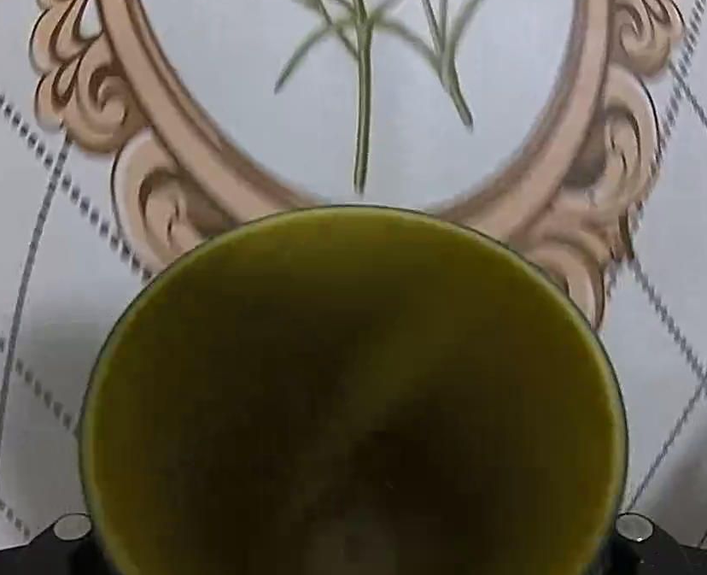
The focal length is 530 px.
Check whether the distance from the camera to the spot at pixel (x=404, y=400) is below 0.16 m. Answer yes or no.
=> yes
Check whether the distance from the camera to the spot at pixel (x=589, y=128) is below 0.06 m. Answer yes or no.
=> no
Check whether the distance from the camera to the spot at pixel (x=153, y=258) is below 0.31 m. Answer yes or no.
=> yes
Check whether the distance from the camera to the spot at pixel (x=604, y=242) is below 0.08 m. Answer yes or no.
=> no
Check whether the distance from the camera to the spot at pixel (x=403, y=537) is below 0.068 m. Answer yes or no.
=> no
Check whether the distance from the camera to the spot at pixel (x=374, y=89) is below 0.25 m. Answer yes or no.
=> yes
